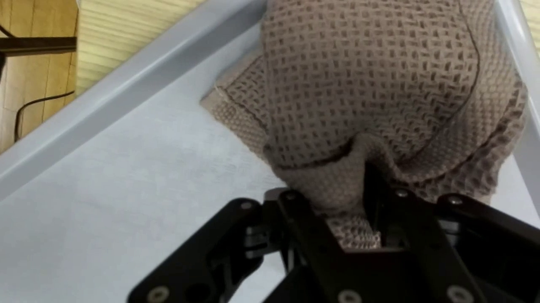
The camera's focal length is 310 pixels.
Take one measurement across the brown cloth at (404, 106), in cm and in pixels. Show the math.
Actual size ≈ 15.6 cm
Opposite edges: (204, 106), (524, 106)
Size in the image = 524 - 204 = 320 px
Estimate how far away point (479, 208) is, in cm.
11.2
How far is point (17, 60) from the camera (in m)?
0.886
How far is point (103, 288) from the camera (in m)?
0.223
